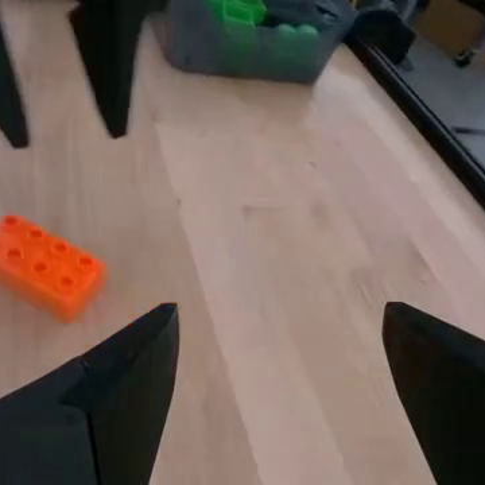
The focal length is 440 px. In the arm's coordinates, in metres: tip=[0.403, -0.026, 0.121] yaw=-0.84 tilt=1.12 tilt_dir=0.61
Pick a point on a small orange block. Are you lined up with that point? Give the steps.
Small orange block: at (51, 271)
Spot straight below the gripper: (194, 468)
Gap right in the picture ≈ -0.083 m
Gap up in the picture ≈ 0.080 m
Picture right, in the arm's axes = (cos(yaw), sin(yaw)) = (cos(-0.84), sin(-0.84)) = (0.667, -0.745)
Picture up, in the arm's axes = (-sin(yaw), cos(yaw)) = (0.745, 0.667)
Move = gap right × picture right + gap up × picture up = -0.083 × (0.667, -0.745) + 0.080 × (0.745, 0.667) = (0.004, 0.115) m
Target = tip + move = (0.403, -0.026) + (0.004, 0.115) = (0.407, 0.089) m
Length of the move = √(0.004² + 0.115²) = 0.115 m
Lined up (within 0.02 m)? 0.115 ≥ 0.02, so no
